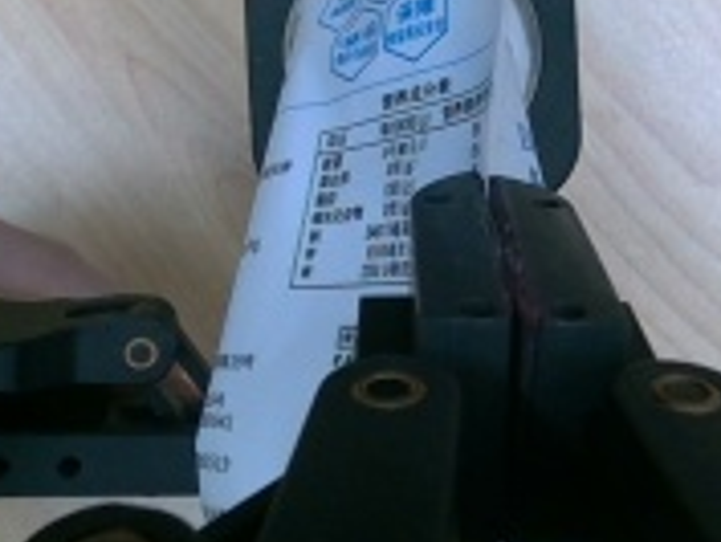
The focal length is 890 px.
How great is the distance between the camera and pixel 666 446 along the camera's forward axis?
0.067m

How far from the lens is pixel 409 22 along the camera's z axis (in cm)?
14.2

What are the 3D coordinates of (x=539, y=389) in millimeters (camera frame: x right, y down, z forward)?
(16, 11, 80)

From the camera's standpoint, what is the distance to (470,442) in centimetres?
8.2

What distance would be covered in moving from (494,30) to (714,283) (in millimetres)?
187

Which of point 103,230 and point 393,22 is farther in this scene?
point 103,230

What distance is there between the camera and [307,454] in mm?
67

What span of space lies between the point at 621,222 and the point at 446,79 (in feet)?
0.527

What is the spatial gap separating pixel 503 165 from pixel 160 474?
0.070 metres

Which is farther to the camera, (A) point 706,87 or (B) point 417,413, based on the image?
(A) point 706,87

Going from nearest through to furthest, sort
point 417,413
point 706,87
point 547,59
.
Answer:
point 417,413 → point 547,59 → point 706,87

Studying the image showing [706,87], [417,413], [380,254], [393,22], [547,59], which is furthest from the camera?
[706,87]

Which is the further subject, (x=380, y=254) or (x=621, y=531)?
(x=380, y=254)

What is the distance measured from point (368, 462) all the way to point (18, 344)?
0.269ft

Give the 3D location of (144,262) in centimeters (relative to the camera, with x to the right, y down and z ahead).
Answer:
(-6.7, -0.3, 28.1)

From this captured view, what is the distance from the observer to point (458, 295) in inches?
3.28

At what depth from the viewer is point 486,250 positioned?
0.091 meters

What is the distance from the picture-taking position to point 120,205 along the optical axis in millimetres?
280

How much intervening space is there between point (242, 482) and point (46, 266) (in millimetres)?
67

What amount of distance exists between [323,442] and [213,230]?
8.54 inches

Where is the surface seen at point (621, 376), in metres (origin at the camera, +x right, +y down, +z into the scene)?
(0.023, 0.009, 0.076)

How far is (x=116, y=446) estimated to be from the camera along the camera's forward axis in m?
0.138

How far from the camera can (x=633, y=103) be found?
0.273 metres
